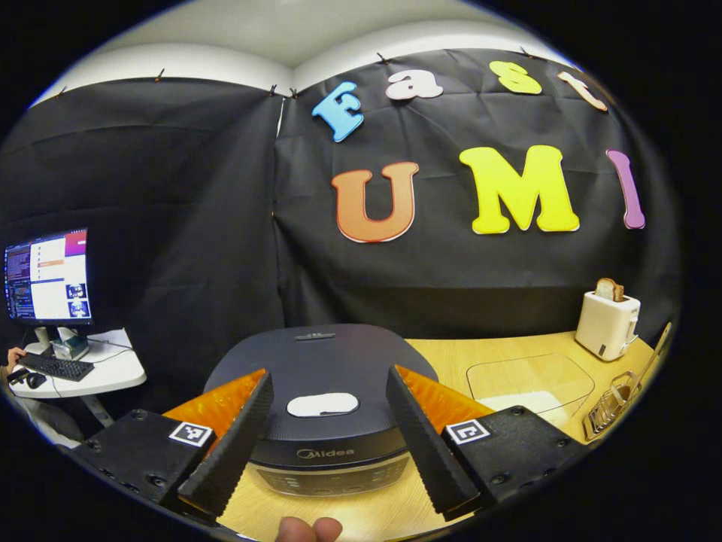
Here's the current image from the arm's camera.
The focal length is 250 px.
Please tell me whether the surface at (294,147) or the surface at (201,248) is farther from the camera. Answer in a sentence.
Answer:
As for the surface at (294,147) and the surface at (201,248), the farther away is the surface at (294,147).
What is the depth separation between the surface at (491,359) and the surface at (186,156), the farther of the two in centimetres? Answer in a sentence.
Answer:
Relative to the surface at (491,359), the surface at (186,156) is further back by 13.2 cm.
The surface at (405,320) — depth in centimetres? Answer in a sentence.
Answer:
In camera coordinates, the surface at (405,320) has a depth of 69.4 cm.
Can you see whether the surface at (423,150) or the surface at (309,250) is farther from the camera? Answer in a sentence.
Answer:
Between the surface at (423,150) and the surface at (309,250), the more distant from the lens is the surface at (309,250).
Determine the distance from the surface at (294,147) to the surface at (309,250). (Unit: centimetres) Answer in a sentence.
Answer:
The surface at (309,250) lies at a distance from the surface at (294,147) of about 51.1 cm.
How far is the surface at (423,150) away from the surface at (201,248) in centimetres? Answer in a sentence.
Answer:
The direct distance between the surface at (423,150) and the surface at (201,248) works out to 83.0 cm.
